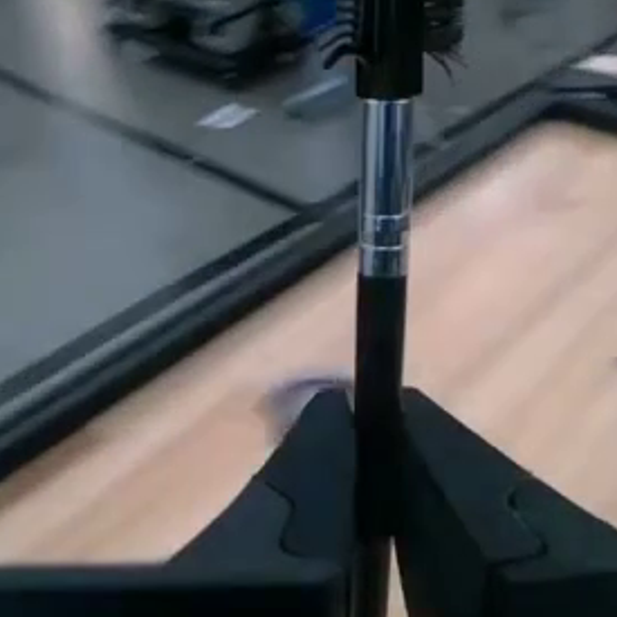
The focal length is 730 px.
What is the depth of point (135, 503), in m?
0.334
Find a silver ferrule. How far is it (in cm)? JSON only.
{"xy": [387, 113], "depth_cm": 8.3}
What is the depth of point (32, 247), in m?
2.120
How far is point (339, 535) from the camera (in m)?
0.064
